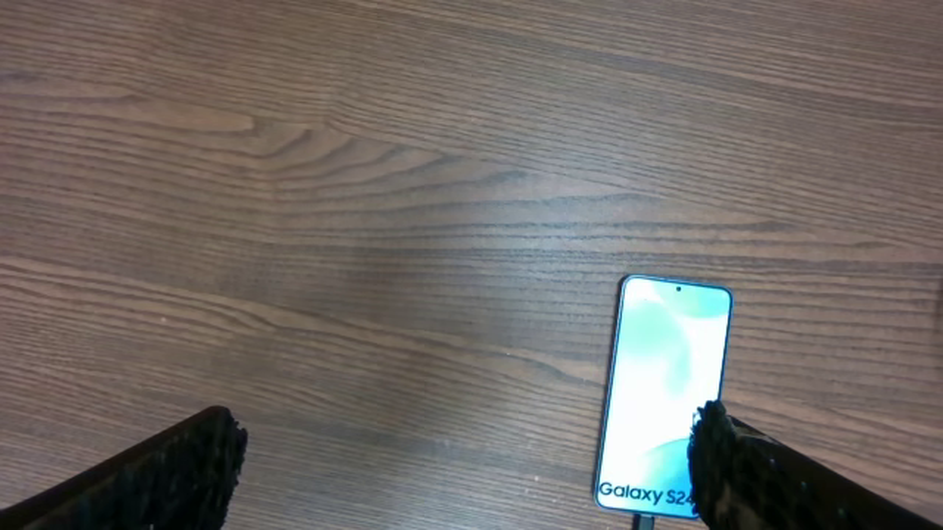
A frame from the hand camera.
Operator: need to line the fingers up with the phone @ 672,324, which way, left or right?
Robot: Right
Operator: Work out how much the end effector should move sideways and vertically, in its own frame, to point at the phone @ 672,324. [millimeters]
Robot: 134 mm right and 104 mm down
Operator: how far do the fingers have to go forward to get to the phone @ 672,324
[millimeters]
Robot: 199 mm
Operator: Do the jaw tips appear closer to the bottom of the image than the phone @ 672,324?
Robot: Yes
